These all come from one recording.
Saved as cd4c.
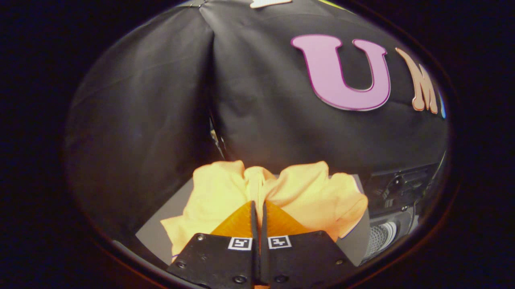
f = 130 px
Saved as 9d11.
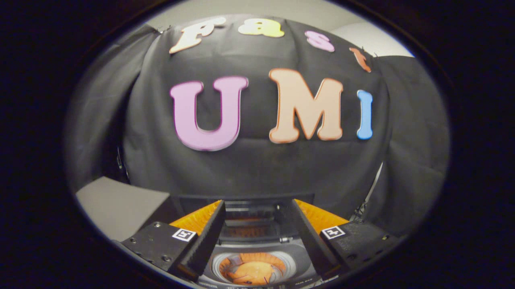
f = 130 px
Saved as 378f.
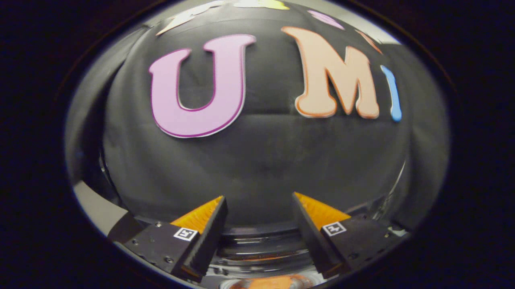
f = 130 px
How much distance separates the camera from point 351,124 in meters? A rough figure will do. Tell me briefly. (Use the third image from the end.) Somewhere near 0.35 metres.
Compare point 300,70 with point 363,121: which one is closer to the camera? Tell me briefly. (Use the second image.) Point 300,70, by the look of it.
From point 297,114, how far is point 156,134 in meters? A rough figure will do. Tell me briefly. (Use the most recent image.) 0.38 metres or so.
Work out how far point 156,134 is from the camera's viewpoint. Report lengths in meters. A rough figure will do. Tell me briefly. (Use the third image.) About 0.27 metres from the camera.
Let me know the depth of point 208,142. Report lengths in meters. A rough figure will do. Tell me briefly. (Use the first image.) Maybe 0.48 metres.
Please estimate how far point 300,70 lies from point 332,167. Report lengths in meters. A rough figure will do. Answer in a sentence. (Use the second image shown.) My estimate is 0.53 metres.
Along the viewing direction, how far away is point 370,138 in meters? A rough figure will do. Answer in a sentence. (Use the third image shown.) Its depth is about 0.34 metres.
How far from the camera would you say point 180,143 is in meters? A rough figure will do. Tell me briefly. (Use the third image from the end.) 0.37 metres.
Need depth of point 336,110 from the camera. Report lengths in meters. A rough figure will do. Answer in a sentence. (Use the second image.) It's roughly 0.50 metres from the lens.
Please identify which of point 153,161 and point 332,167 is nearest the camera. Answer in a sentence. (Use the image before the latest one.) Point 153,161 is in front.
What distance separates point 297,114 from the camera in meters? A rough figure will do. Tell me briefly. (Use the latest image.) 0.29 metres, roughly.
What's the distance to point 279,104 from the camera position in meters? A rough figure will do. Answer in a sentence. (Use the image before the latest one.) I'd say 0.46 metres.
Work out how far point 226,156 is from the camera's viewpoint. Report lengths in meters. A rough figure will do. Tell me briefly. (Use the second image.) Maybe 0.48 metres.
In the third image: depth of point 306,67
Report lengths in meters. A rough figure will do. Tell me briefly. About 0.25 metres from the camera.
